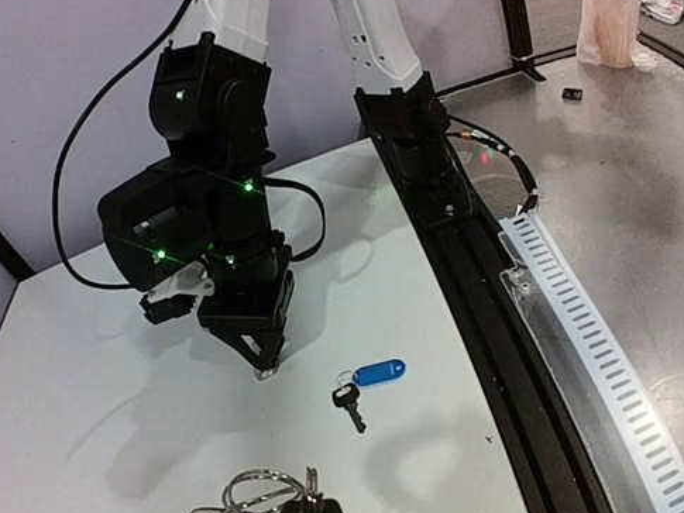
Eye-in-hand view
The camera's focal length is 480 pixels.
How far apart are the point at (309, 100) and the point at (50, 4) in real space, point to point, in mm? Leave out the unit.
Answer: 426
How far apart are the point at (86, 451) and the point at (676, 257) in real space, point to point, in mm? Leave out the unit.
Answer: 651
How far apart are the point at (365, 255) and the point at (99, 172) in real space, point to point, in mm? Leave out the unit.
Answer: 491
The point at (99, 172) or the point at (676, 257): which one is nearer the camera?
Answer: point at (676, 257)
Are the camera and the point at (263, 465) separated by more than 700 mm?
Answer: Nope
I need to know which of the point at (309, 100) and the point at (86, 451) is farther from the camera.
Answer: point at (309, 100)
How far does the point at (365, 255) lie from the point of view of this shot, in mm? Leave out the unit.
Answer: 545
